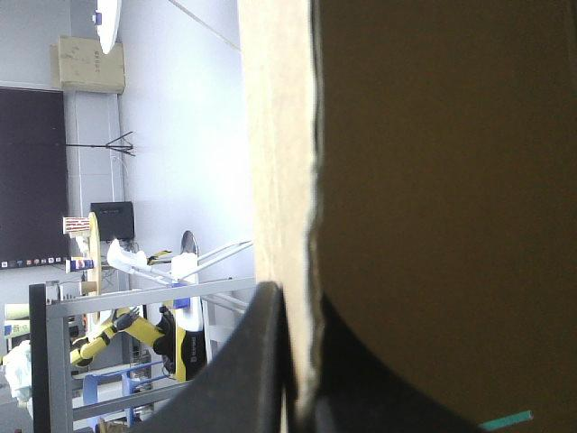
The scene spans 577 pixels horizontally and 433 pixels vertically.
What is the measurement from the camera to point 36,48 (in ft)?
16.17

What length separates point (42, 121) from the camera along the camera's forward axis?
191.26 inches

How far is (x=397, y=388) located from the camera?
6.8cm

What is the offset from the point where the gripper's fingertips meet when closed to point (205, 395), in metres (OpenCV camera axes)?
(-0.014, -0.001, -0.052)

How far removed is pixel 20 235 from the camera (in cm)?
455.8

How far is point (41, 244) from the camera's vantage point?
464.0 cm

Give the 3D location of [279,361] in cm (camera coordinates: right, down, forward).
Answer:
(-0.1, 3.2, 8.5)

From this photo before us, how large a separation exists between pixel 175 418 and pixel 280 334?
32mm

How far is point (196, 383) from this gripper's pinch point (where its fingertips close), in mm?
50

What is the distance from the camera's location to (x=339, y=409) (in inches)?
2.46

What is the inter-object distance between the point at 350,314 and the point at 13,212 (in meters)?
5.21

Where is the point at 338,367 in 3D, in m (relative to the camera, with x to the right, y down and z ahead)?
(0.009, 0.029, 0.075)

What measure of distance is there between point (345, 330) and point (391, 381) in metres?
0.02

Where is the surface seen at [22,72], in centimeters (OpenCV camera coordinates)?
(-280.1, -130.4, 482.1)

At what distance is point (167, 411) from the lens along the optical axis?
0.06 m

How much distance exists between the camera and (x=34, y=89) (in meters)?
4.86

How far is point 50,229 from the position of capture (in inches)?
185.44

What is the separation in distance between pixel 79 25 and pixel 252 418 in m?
5.97

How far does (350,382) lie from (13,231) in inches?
206.83
